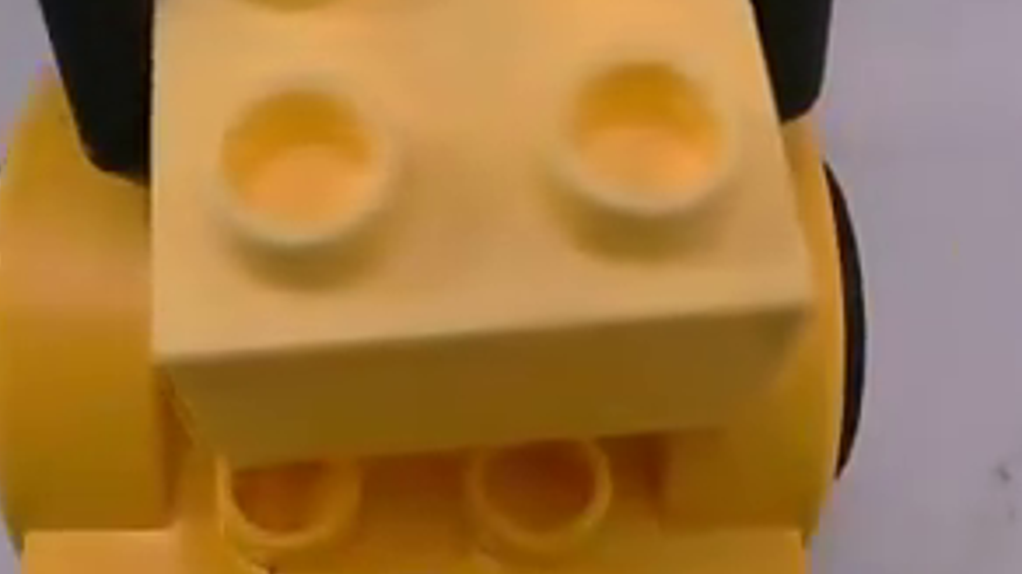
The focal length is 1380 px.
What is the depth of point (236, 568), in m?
0.09
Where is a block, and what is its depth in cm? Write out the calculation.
Location: (474, 204)
Edges: (157, 128), (763, 73)
Size in pixels = √((763 - 157)² + (128 - 73)²) = 608 px
Actual size ≈ 3.2 cm
Distance = focal length · actual size / size in pixels = 1380 · 3.2 / 608 = 7.3 cm
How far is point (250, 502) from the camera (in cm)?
8.5
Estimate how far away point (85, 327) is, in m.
0.08
